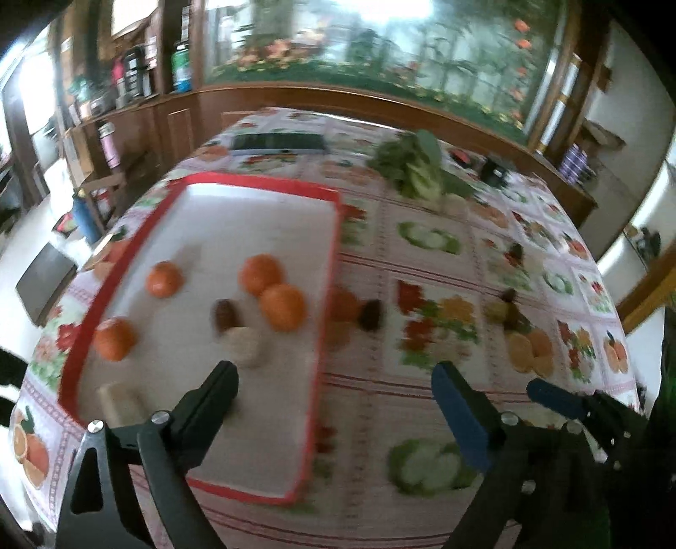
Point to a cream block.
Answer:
(118, 401)

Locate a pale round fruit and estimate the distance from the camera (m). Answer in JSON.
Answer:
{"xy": [247, 344], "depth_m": 0.159}

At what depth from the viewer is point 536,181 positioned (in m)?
0.51

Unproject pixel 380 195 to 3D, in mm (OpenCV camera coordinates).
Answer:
(63, -130, 332)

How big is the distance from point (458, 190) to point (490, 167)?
14.5 centimetres

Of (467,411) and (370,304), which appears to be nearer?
(467,411)

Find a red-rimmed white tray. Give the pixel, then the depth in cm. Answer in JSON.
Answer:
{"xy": [127, 270], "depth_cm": 19.4}

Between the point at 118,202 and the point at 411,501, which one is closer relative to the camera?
the point at 411,501

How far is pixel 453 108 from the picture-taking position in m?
0.94

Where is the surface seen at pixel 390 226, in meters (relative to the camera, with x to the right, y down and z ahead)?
(0.066, -0.076, 0.294)

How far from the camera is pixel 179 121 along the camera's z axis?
0.94 m

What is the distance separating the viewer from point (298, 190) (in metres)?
0.28

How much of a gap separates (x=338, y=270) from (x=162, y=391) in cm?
18.6

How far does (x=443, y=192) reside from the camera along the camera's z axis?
0.32 meters

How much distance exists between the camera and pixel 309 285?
227 millimetres

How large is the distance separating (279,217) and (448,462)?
0.931 ft

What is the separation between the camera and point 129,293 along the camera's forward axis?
0.19 meters

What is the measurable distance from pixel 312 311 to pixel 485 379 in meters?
0.17

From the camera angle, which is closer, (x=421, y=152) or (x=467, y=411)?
(x=467, y=411)

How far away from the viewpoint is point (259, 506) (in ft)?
0.39

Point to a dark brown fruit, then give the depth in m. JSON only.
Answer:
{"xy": [226, 315], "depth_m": 0.180}
